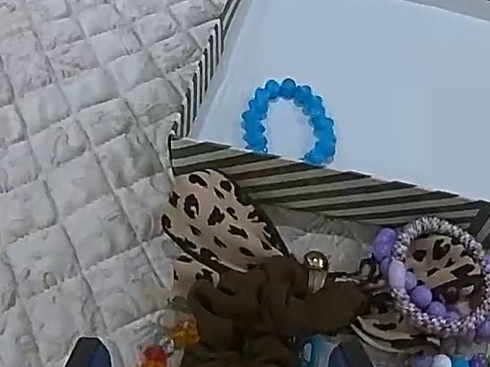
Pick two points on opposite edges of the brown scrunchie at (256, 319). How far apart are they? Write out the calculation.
Actual size ≈ 4.2 cm
Edges: (214, 283), (296, 361)
Size in the image = √((296 − 214)² + (361 − 283)²) = 113 px
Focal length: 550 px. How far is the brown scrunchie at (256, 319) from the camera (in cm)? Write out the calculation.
Distance = focal length × actual size ÷ size in the image = 550 × 4.2 ÷ 113 = 20.4 cm
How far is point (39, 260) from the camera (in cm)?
25.0
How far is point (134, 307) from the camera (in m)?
0.23
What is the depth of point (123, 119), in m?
0.31
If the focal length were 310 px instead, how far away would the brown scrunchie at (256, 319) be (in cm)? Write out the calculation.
Distance = focal length × actual size ÷ size in the image = 310 × 4.2 ÷ 113 = 11.5 cm
